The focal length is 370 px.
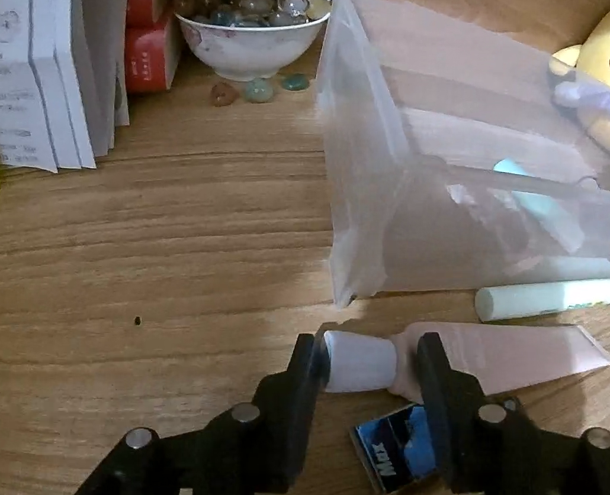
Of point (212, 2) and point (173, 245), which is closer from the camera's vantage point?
point (173, 245)

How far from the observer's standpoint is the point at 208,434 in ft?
0.236

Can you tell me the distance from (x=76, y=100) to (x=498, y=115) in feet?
0.935

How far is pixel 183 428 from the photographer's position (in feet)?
0.362

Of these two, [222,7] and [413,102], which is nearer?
[222,7]

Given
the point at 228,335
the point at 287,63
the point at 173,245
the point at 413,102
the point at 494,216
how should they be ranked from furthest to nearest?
the point at 413,102
the point at 287,63
the point at 173,245
the point at 228,335
the point at 494,216

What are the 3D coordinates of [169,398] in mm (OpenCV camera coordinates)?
(-50, 53, 116)

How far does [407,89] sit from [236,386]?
216 millimetres

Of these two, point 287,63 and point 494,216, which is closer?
point 494,216

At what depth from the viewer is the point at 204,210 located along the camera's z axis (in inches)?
6.56

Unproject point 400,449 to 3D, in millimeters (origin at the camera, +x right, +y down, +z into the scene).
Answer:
(30, 69, 106)

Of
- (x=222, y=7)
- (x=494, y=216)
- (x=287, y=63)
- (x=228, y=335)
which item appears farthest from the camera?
(x=287, y=63)

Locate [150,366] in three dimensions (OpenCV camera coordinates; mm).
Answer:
(-59, 43, 122)

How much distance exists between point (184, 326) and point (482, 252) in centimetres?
11.7

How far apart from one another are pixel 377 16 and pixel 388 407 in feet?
0.686

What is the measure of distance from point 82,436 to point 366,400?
4.28 inches

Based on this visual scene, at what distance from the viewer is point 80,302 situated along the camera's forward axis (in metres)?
0.131

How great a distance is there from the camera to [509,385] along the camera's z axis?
12.0 centimetres

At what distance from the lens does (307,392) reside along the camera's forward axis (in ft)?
0.296

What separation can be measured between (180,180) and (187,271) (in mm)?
54

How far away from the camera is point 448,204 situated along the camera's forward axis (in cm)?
9.7

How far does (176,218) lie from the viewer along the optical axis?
16.2 cm

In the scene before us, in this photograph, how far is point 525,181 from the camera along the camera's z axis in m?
0.091
